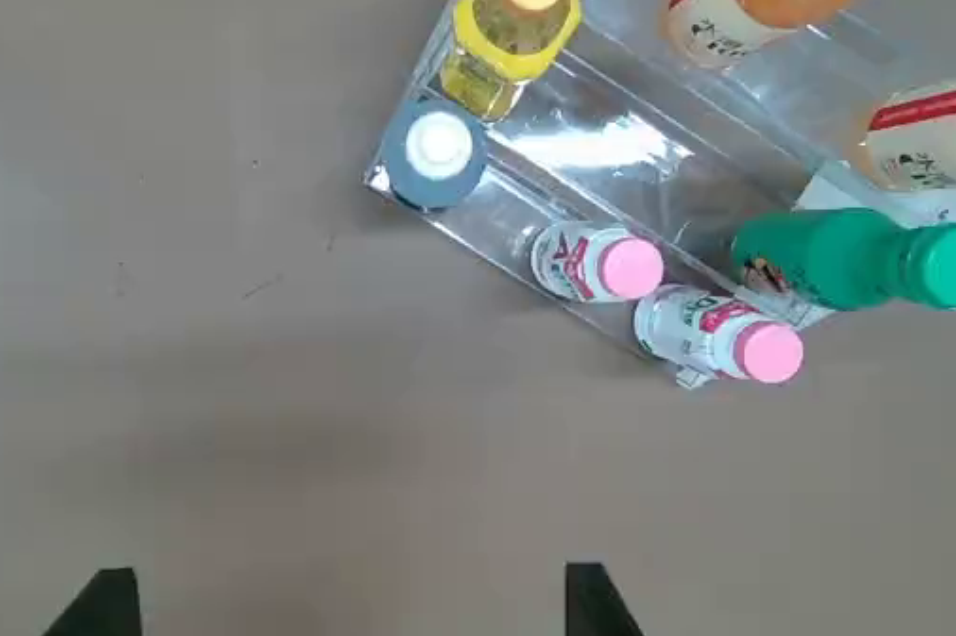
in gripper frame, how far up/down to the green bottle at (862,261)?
The up/down offset of the green bottle at (862,261) from the tool axis, in the tool frame, is 2.1 inches up.

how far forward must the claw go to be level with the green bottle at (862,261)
It's 11.0 inches.

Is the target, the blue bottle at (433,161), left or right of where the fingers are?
Looks like right.

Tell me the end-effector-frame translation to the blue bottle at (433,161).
Measured from the fingertips in the gripper's own frame, the blue bottle at (433,161) lies 1.1 inches right, 4.4 inches up and 11.7 inches forward.

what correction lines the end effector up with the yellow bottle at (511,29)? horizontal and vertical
2.5 inches right and 6.8 inches up, then it's aligned.

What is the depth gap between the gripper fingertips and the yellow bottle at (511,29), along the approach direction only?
Approximately 9.2 inches.

